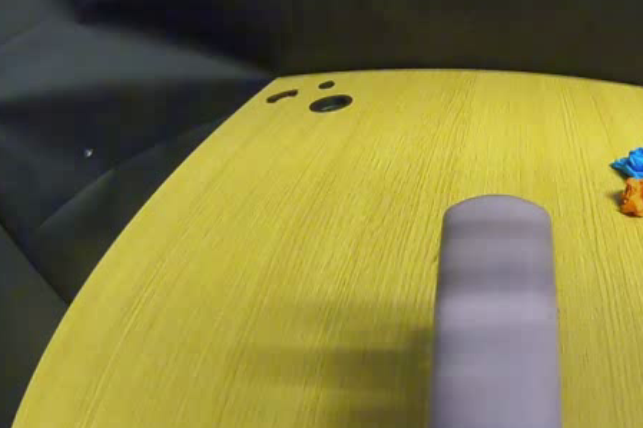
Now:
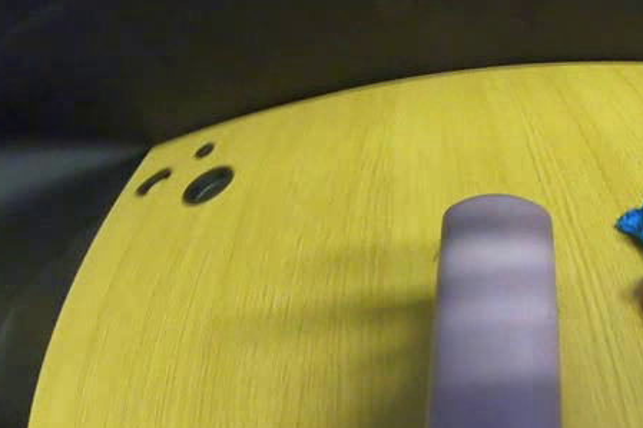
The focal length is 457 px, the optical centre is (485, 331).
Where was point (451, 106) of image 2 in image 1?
[515, 92]
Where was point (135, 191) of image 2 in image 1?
[265, 99]
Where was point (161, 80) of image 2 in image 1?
[310, 27]
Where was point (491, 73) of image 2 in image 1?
[548, 78]
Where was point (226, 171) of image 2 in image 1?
[345, 99]
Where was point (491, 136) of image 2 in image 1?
[539, 112]
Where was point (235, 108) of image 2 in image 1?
[354, 63]
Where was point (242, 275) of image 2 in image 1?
[353, 154]
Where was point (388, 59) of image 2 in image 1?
[478, 53]
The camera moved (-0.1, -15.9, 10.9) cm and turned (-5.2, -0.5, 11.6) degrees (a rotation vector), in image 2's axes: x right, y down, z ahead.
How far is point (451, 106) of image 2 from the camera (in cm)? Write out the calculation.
In image 1: (515, 92)
Lens distortion: too large to triangulate
Estimated depth ≈ 36.1 cm
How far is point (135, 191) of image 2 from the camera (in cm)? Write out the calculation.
In image 1: (265, 99)
Lens distortion: too large to triangulate
Estimated depth ≈ 35.6 cm
